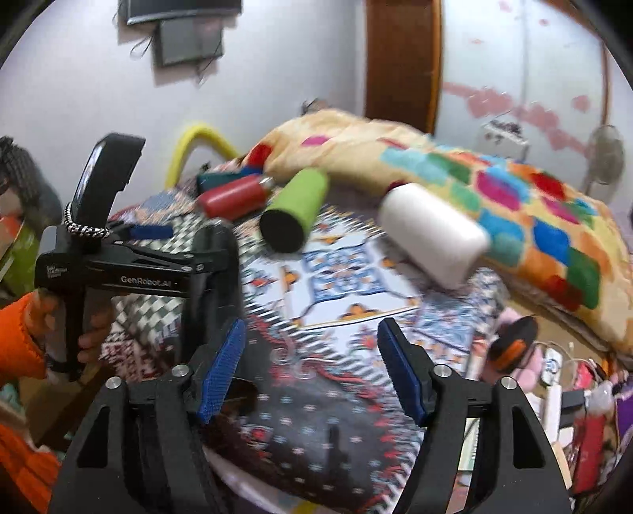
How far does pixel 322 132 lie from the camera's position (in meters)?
0.748

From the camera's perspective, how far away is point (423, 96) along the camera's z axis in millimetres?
1923

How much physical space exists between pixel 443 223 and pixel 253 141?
1.660 meters

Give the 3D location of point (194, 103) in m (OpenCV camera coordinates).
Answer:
(-0.661, -0.915, 1.075)

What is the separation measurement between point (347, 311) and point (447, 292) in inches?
5.15

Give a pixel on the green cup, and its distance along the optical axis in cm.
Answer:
(295, 214), 28.4 cm

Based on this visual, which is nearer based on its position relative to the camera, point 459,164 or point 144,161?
point 459,164

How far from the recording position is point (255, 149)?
0.814 m

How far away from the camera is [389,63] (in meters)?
1.888

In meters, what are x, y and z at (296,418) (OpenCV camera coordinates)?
(-0.011, 0.126, 0.168)

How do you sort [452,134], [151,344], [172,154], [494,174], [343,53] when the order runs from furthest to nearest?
1. [343,53]
2. [452,134]
3. [172,154]
4. [494,174]
5. [151,344]

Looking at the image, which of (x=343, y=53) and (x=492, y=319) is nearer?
(x=492, y=319)

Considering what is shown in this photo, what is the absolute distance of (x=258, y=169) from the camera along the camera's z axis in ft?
2.648

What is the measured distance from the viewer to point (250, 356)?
8.24 inches

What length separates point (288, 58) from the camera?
4.596 feet

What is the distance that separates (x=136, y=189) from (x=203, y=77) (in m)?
0.753

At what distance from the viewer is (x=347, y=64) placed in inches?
77.39

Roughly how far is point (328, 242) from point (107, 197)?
0.277 meters
